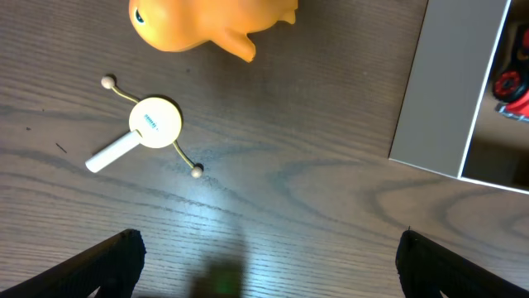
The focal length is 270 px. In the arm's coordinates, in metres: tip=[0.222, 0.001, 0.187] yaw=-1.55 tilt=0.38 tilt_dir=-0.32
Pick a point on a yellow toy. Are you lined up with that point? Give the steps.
Yellow toy: at (177, 24)
Going straight down, the gripper lands at: (241, 162)
Gap right in the image: about -0.053 m
Gap up in the image: about 0.119 m
Image right, in the arm's axes = (cos(yaw), sin(yaw)) = (cos(-1.55), sin(-1.55)) = (0.021, -1.000)
Image up, in the arm's axes = (-sin(yaw), cos(yaw)) = (1.000, 0.021)
Move = gap right * image right + gap up * image up = -0.053 * (0.021, -1.000) + 0.119 * (1.000, 0.021) = (0.118, 0.055) m
Goal = tip + move = (0.222, 0.001) + (0.118, 0.055) = (0.340, 0.056) m
Length of the move = sqrt(0.118^2 + 0.055^2) = 0.130 m
Lined up (within 0.02 m)? 0.130 >= 0.02, so no
